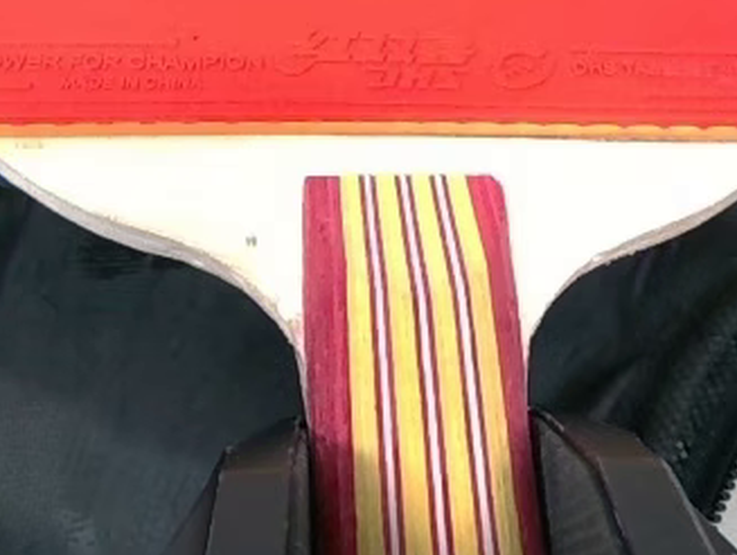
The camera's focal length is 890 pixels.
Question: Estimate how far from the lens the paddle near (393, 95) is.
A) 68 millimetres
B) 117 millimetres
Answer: B)

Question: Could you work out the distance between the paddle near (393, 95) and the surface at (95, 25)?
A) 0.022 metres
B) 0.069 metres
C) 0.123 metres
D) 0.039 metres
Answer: D)

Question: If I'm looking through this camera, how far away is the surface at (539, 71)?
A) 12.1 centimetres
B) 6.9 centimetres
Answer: A)

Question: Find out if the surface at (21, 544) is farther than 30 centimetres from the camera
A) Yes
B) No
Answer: B)

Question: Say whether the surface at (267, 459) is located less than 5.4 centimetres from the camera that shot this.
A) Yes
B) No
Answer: B)

